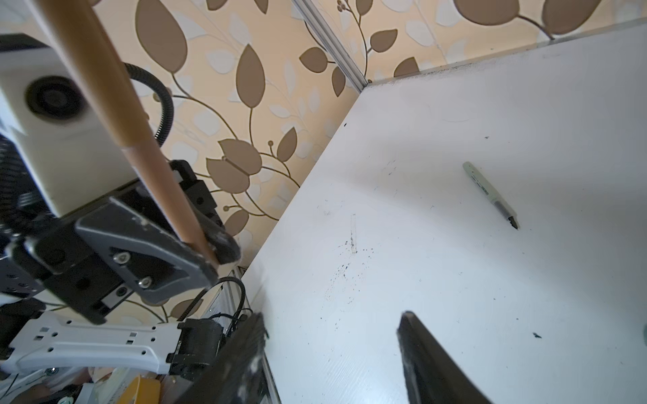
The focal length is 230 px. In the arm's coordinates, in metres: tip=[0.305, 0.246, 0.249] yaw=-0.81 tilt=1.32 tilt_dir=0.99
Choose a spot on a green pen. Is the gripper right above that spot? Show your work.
Green pen: at (484, 184)
Where the gripper would land: (488, 389)
Offset right in the picture ≈ 0.090 m
Offset up in the picture ≈ 0.213 m
Picture right, in the arm's axes = (cos(yaw), sin(yaw)) = (cos(-0.81), sin(-0.81)) = (0.689, -0.724)
Picture up, in the arm's axes = (-sin(yaw), cos(yaw)) = (0.724, 0.689)
Move = offset right × picture right + offset up × picture up = 0.090 × (0.689, -0.724) + 0.213 × (0.724, 0.689) = (0.216, 0.082) m
New position = tip + move = (0.305, 0.246) + (0.216, 0.082) = (0.521, 0.328) m
Distance to move = √(0.216² + 0.082²) = 0.231 m
Lined up (within 0.02 m)? 0.231 ≥ 0.02, so no
